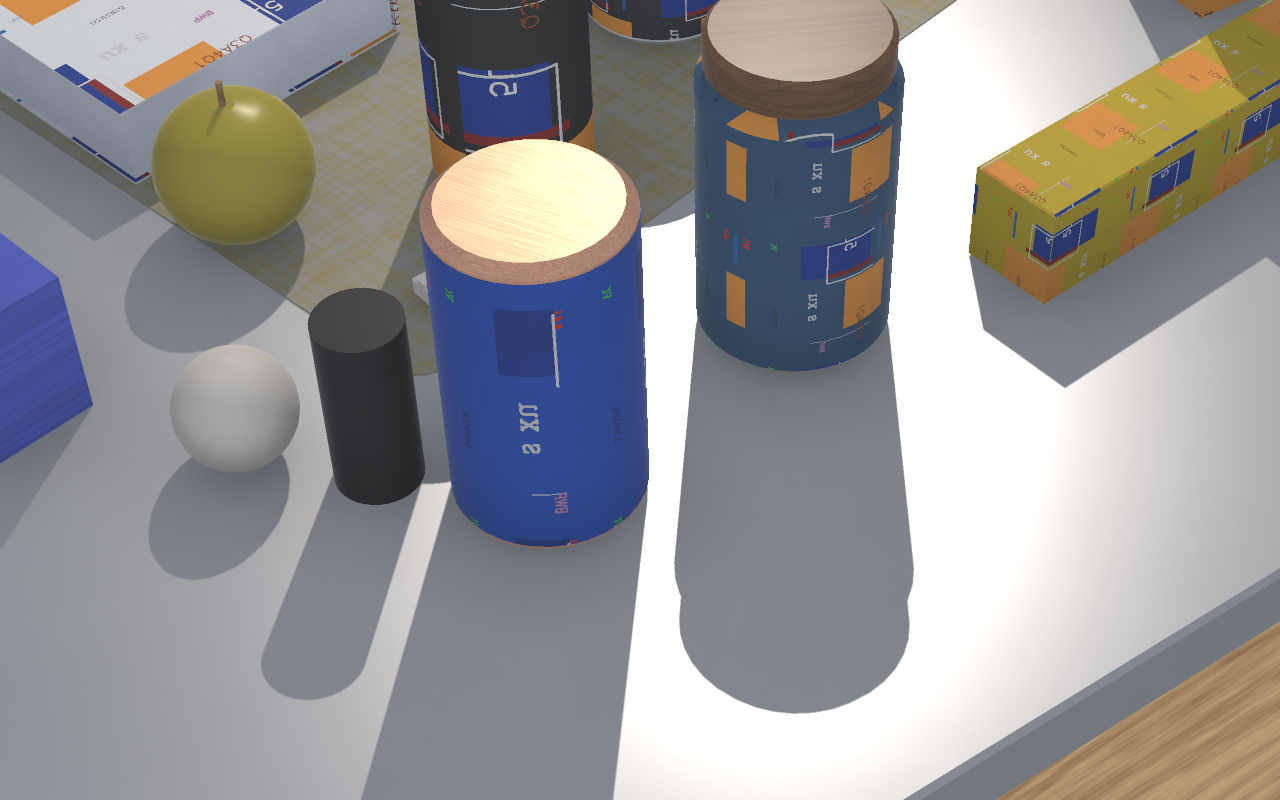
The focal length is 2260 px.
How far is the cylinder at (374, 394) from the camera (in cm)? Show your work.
Physical span ≈ 3.0 cm
Edge pixels: (321, 404), (414, 388)
Span in the image = √((414 - 321)² + (404 - 388)²) = 94 px
Depth = focal length · physical span / span in the image = 2260 · 3.0 / 94 = 72.1 cm
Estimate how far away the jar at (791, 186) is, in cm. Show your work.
Physical span ≈ 6.7 cm
Edge pixels: (694, 186), (897, 186)
Span in the image = 897 - 694 = 203 px
Depth = focal length · physical span / span in the image = 2260 · 6.7 / 203 = 74.6 cm
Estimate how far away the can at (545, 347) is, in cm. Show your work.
Physical span ≈ 13.2 cm
Edge pixels: (521, 140), (569, 546)
Span in the image = √((569 - 521)² + (546 - 140)²) = 409 px
Depth = focal length · physical span / span in the image = 2260 · 13.2 / 409 = 72.9 cm
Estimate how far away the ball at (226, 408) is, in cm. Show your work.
Physical span ≈ 4.2 cm
Edge pixels: (170, 408), (299, 408)
Span in the image = 299 - 170 = 129 px
Depth = focal length · physical span / span in the image = 2260 · 4.2 / 129 = 73.6 cm
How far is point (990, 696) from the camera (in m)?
0.69
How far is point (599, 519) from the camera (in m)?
0.72
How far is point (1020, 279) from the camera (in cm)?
81.4
